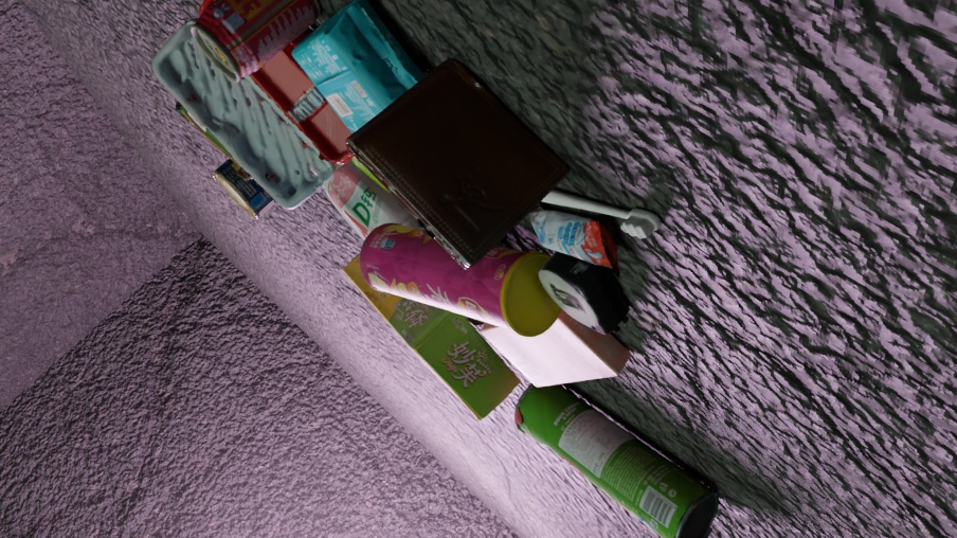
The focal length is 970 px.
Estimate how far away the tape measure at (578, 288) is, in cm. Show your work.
Edge pixels: (547, 261), (626, 319)
Physical size across the view ≈ 7.8 cm
Size in the image = √((626 - 547)² + (319 - 261)²) = 98 px
Depth = focal length × physical size / size in the image = 970 × 7.8 / 98 = 77.2 cm
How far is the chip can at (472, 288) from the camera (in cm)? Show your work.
Edge pixels: (361, 247), (560, 310)
Physical size across the view ≈ 19.0 cm
Size in the image = √((560 - 361)² + (310 - 247)²) = 209 px
Depth = focal length × physical size / size in the image = 970 × 19.0 / 209 = 88.2 cm
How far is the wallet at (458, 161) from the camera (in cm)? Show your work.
Edge pixels: (399, 96), (520, 222)
Physical size across the view ≈ 12.0 cm
Size in the image = √((520 - 399)² + (222 - 96)²) = 175 px
Depth = focal length × physical size / size in the image = 970 × 12.0 / 175 = 66.5 cm
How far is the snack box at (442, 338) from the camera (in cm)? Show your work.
Edge pixels: (356, 257), (500, 403)
Physical size across the view ≈ 24.6 cm
Size in the image = √((500 - 356)² + (403 - 257)²) = 205 px
Depth = focal length × physical size / size in the image = 970 × 24.6 / 205 = 116.4 cm
